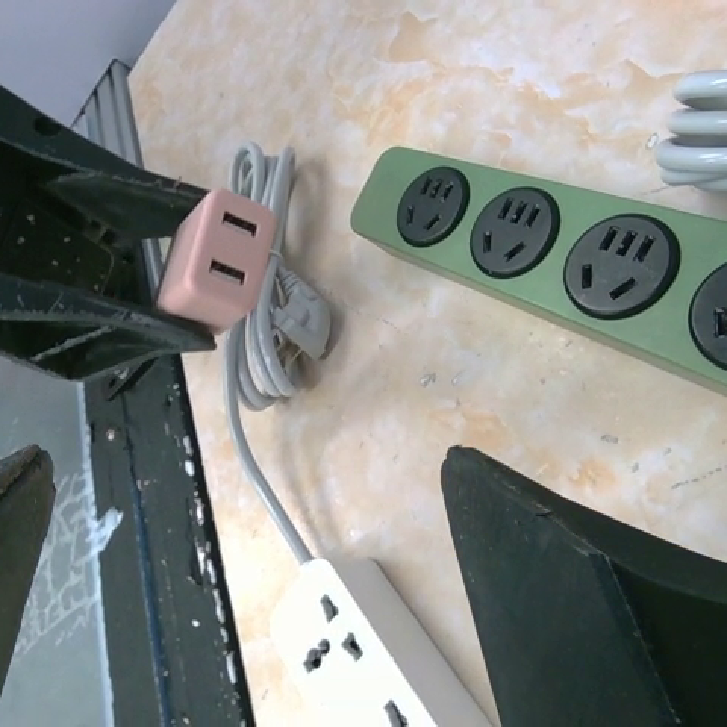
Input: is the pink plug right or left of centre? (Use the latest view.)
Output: left
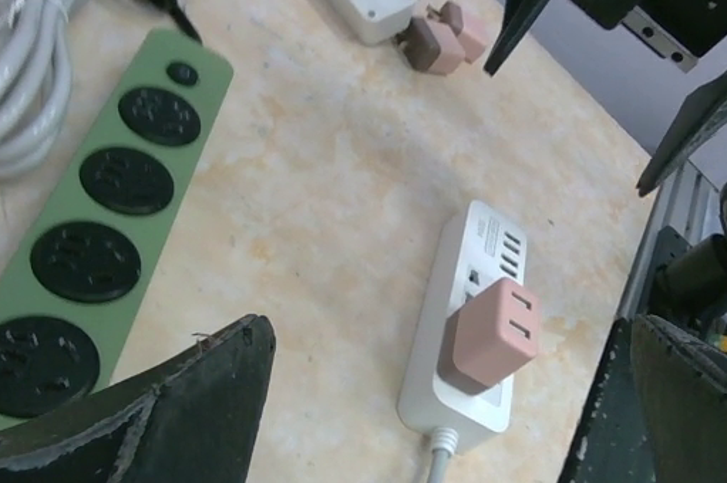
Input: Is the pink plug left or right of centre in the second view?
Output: right
